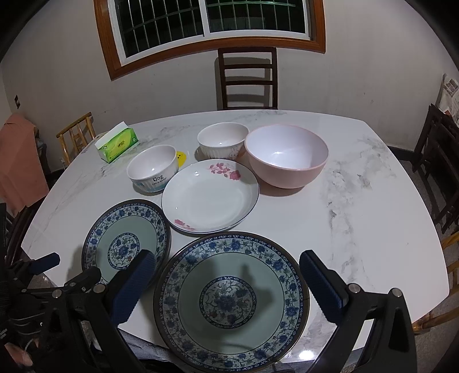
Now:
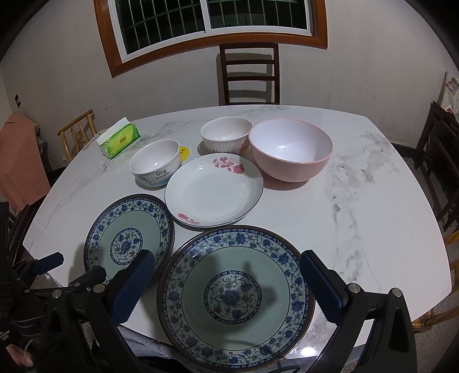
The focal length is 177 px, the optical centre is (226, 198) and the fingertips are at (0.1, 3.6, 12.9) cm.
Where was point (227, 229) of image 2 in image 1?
[223, 236]
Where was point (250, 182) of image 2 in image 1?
[246, 188]
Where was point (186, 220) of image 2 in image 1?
[183, 226]
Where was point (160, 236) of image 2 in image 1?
[157, 241]
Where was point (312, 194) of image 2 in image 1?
[307, 200]
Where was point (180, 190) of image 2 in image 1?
[177, 196]
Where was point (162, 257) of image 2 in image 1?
[159, 262]
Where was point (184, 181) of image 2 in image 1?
[180, 187]
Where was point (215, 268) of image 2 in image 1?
[210, 273]
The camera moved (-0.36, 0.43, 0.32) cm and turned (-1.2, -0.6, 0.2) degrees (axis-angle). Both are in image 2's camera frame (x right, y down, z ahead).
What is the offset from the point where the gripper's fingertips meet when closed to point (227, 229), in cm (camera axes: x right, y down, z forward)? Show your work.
Match in image 1: (223, 236)
Lens distortion: small
With the camera's turn undone = (223, 236) rotated by (1.2, 0.6, -0.2) degrees = (225, 232)
Shift in y = 232 − 229 = 3 px, too small to triangulate
Depth by eye ≈ 24.6 cm
Right of the camera = (x − centre x) × depth / focal length = (227 − 226) × 24.6 / 177 = 0.1 cm
Down from the camera = (y − centre y) × depth / focal length = (229 − 198) × 24.6 / 177 = 4.3 cm
From the fingertips = (right, down, depth) − fingertips = (0.1, 4.3, 24.6) − (0.1, 3.6, 12.9) = (0.0, 0.7, 11.7) cm
Would closing now pinch that exact spot? no
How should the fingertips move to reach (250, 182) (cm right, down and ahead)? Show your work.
Match in image 1: (246, 188)
Lens distortion: small
With the camera's turn undone = (246, 188) rotated by (1.2, 0.6, -0.2) degrees = (248, 184)
Shift in x = 248 − 250 = -2 px, too small to triangulate
Depth by eye ≈ 31.1 cm
Right of the camera = (x − centre x) × depth / focal length = (250 − 226) × 31.1 / 177 = 4.2 cm
Down from the camera = (y − centre y) × depth / focal length = (182 − 198) × 31.1 / 177 = -2.8 cm
From the fingertips = (right, down, depth) − fingertips = (4.2, -2.8, 31.1) − (0.1, 3.6, 12.9) = (4.1, -6.4, 18.2) cm
Would closing now pinch that exact spot? no
